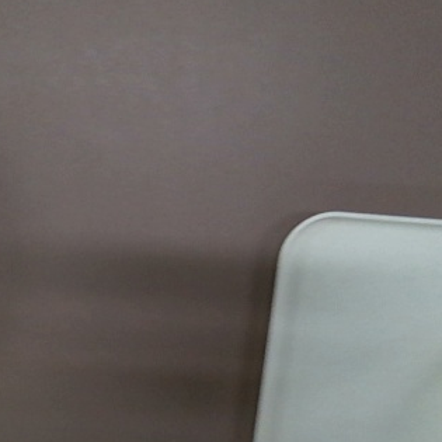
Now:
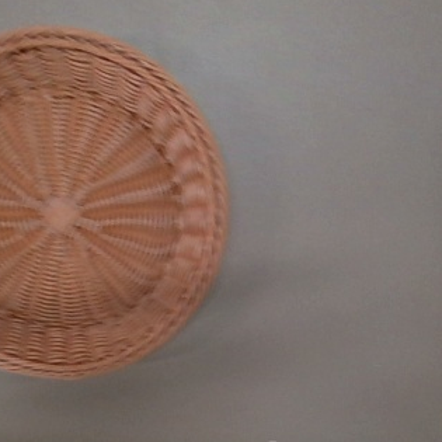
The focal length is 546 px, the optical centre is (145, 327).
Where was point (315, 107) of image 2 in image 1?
[79, 169]
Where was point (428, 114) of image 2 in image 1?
[225, 215]
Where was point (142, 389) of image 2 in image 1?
out of view
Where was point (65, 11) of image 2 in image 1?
out of view
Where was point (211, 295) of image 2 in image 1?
out of view
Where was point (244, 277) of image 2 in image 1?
out of view
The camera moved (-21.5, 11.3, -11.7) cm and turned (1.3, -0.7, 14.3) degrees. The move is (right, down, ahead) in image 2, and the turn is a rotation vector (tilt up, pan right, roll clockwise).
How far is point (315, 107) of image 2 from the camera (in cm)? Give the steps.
Same point in image 1: (79, 169)
Lens distortion: small
Without the rotation = (79, 169) rotated by (-1.3, 0.7, -14.3) degrees = (51, 203)
Parallax in x = 51 - 315 = -264 px
Pixels from centre = 51 - 145 = -94 px
Depth = (focal length · move right - pixels from centre · move ahead) / parallax = (546 · (-21.5) - (-94) · (-11.7)) / (-264) = (-11739 - 1099.8) / (-264) = -12838.8 / (-264) = 48.6 cm
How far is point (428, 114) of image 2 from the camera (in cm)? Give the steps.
Same point in image 1: (225, 215)
Lens distortion: small
Without the rotation = (225, 215) rotated by (-1.3, 0.7, -14.3) degrees = (203, 211)
Parallax in x = 203 - 428 = -225 px
Pixels from centre = 203 - 145 = 58 px
Depth = (focal length · move right - pixels from centre · move ahead) / parallax = (546 · (-21.5) - 58 · (-11.7)) / (-225) = (-11739 - (-678.6)) / (-225) = -11060.4 / (-225) = 49.2 cm
